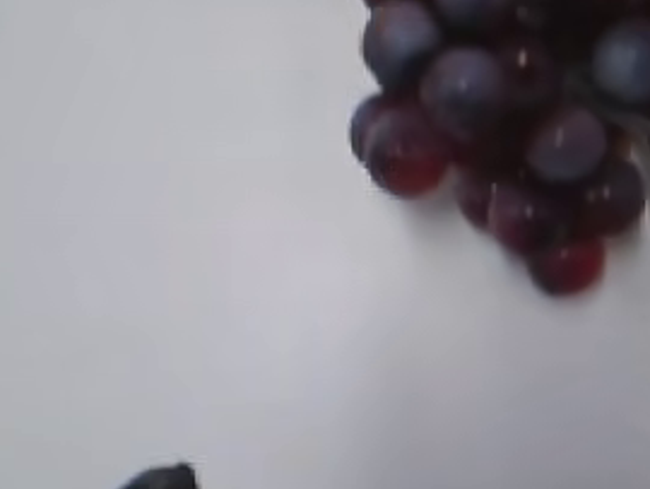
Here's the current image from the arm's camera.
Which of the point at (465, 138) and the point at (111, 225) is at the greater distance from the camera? the point at (111, 225)
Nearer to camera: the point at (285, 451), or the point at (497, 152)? the point at (497, 152)
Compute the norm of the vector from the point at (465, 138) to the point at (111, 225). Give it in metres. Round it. approx. 0.10 m
